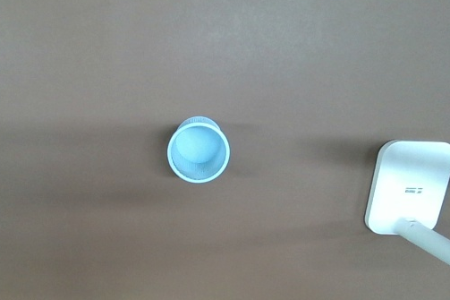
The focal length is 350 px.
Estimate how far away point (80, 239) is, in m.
0.664
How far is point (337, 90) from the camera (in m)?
0.559
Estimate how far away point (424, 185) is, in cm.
58.7
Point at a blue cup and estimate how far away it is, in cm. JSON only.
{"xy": [199, 150], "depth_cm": 59.4}
